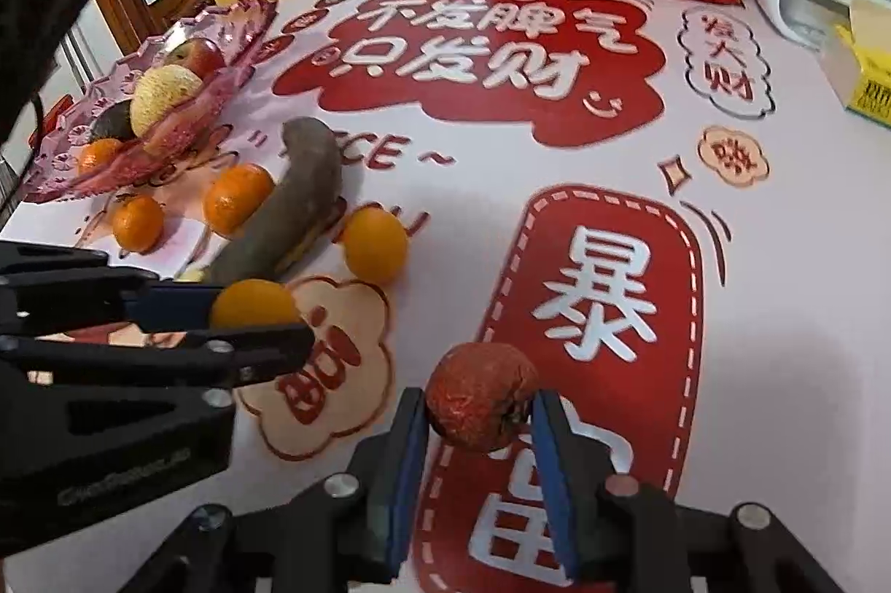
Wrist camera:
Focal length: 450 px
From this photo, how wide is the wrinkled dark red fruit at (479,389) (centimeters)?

2.8cm

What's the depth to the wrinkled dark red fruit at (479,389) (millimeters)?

112mm

